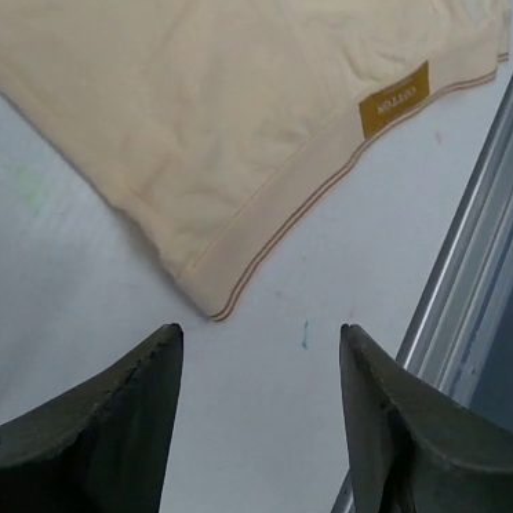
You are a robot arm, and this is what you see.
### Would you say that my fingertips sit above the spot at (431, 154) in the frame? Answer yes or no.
No.

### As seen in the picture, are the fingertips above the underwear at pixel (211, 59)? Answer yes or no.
No.

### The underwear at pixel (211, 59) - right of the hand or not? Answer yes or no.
No.

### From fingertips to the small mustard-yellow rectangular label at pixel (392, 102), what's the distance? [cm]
21.4

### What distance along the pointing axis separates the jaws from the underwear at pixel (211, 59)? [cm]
14.0

